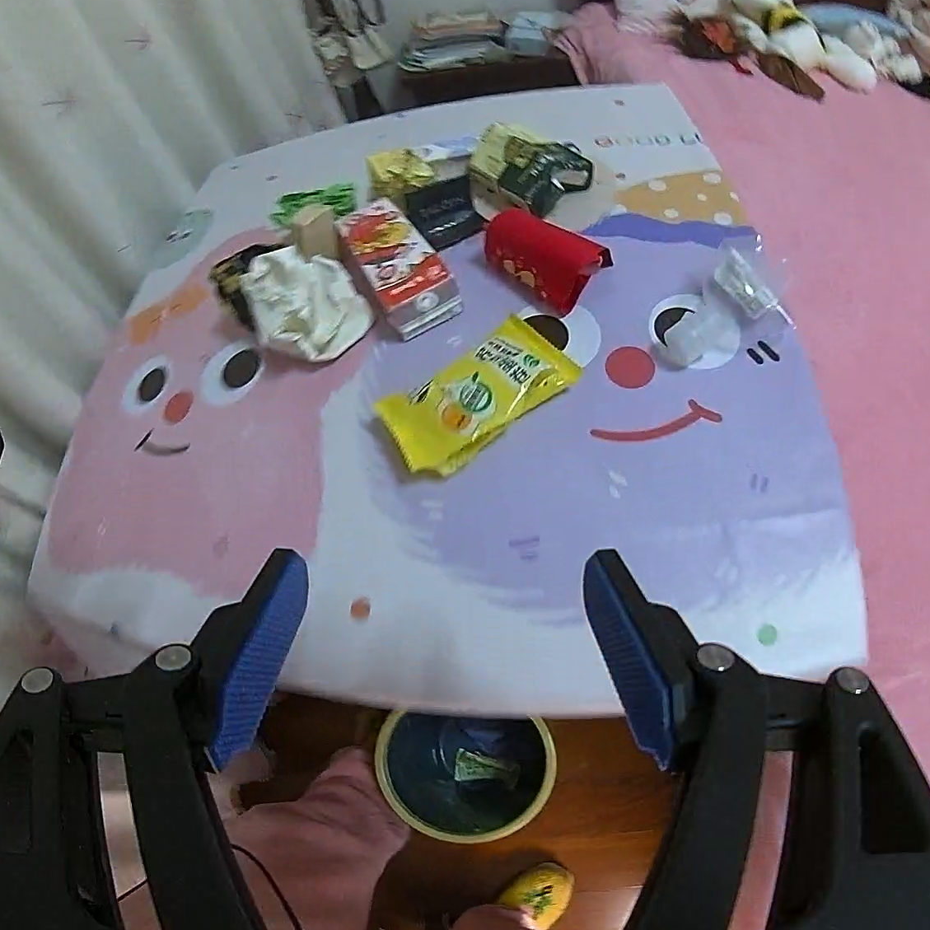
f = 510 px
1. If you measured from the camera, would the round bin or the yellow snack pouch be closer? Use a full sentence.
Comparing the round bin with the yellow snack pouch, the nearer to the camera is the yellow snack pouch.
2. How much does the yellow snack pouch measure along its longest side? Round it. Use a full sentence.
The length of the yellow snack pouch is about 0.12 metres.
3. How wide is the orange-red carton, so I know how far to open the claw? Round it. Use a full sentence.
The real-world width of the orange-red carton is close to 0.06 metres.
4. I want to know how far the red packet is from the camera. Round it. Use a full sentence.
The photo places the red packet at a depth of 0.34 metres.
